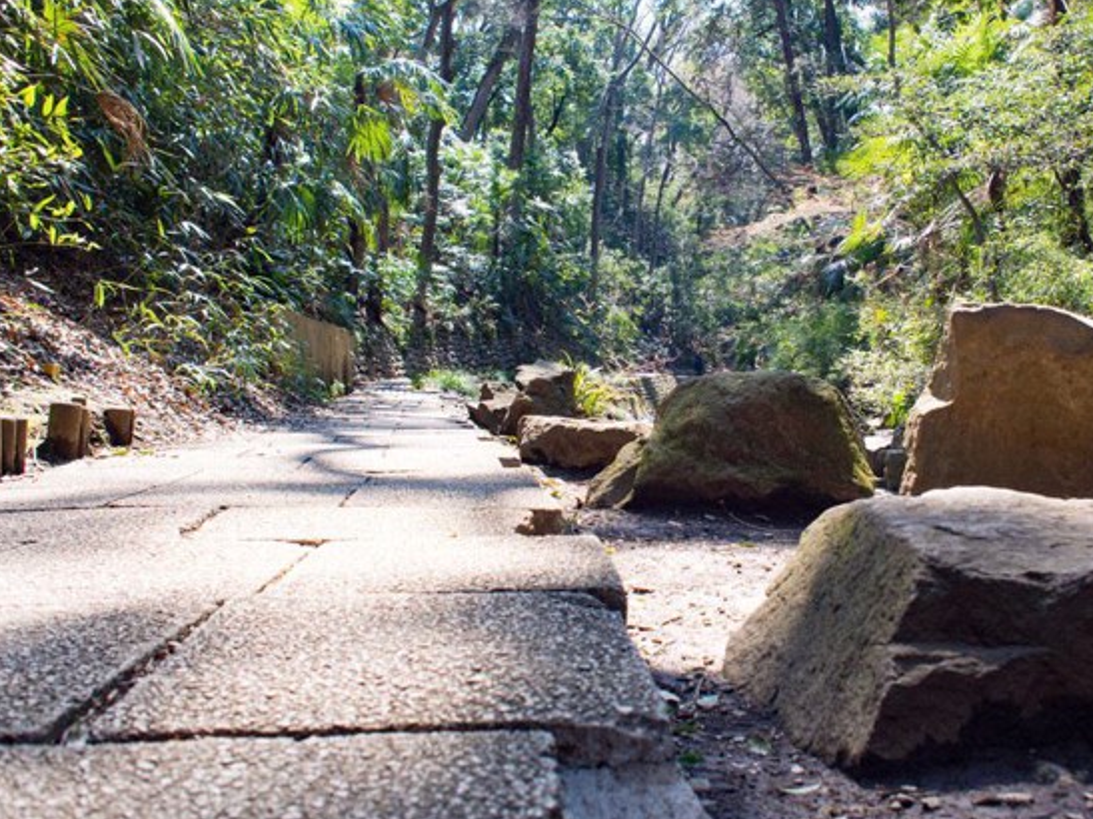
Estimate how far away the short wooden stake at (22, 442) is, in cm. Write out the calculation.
Endpoints: (22, 417), (20, 474)
Physical span ≈ 21.0 cm
Apparent span = sqrt((22 - 20)^2 + (474 - 417)^2) = 57 px
Focal length ≈ 930 px
Distance = focal length * physical span / apparent span = 930 * 21.0 / 57 = 342.6 cm
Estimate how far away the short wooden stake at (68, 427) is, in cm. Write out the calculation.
Endpoints: (68, 401), (68, 461)
Physical span ≈ 24.3 cm
Apparent span = 461 - 401 = 60 px
Distance = focal length * physical span / apparent span = 930 * 24.3 / 60 = 376.6 cm
